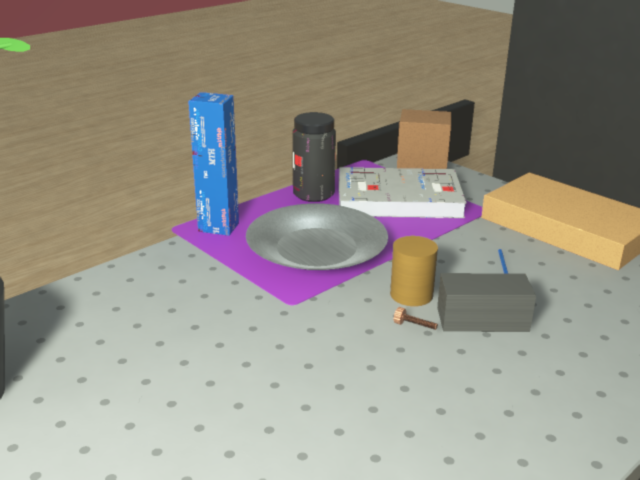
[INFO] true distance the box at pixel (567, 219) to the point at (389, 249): 0.24 m
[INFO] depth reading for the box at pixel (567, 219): 1.02 m
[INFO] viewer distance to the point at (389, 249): 1.01 m
